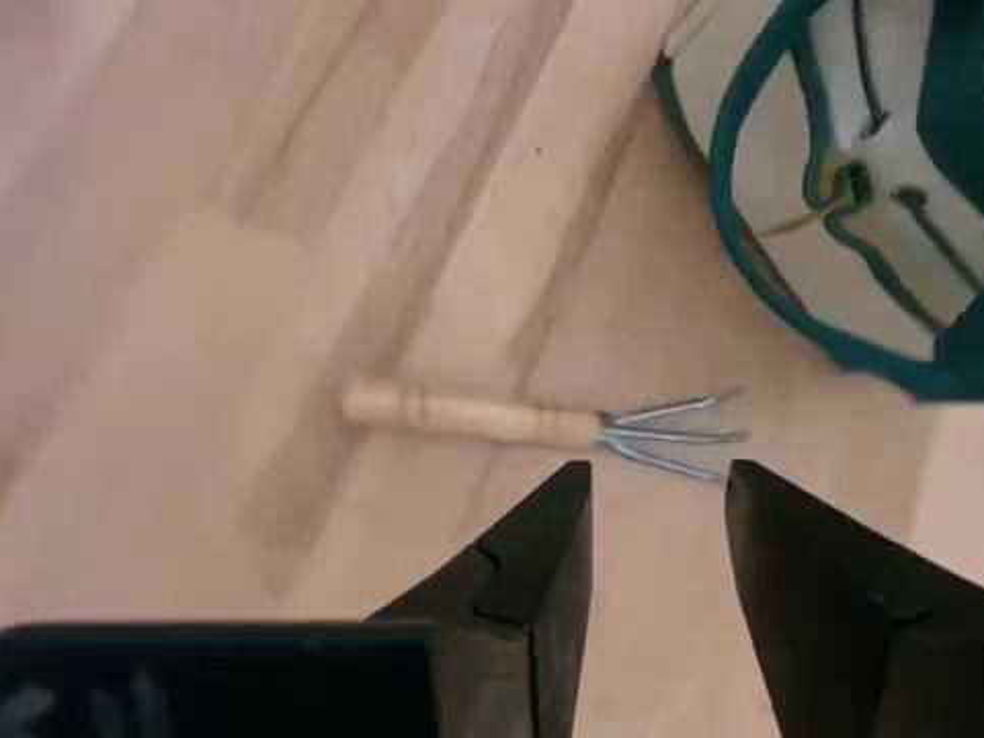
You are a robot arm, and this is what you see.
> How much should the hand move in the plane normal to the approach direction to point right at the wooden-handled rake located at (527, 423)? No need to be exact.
1 in left and 2 in down
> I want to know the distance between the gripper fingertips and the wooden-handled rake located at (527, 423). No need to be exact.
6 in
